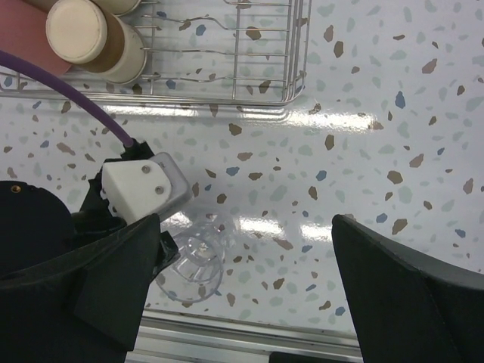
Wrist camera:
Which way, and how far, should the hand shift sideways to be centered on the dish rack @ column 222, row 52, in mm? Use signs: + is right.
-33
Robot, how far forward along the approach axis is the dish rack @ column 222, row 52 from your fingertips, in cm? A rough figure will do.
31
